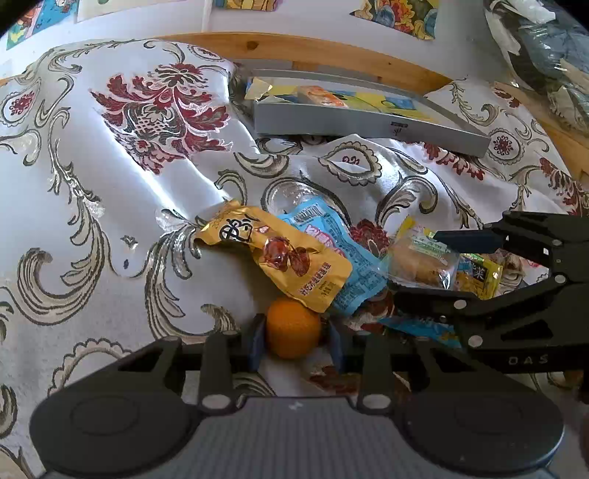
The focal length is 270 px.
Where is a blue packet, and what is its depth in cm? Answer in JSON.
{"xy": [363, 270], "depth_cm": 19.2}
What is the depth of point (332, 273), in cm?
17.8
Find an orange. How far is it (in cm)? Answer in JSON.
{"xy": [293, 328], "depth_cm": 13.2}
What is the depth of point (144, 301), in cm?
13.7
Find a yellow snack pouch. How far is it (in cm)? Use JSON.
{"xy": [280, 260], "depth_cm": 16.7}
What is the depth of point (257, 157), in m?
0.21
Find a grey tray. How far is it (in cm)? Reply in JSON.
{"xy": [364, 125], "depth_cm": 27.8}
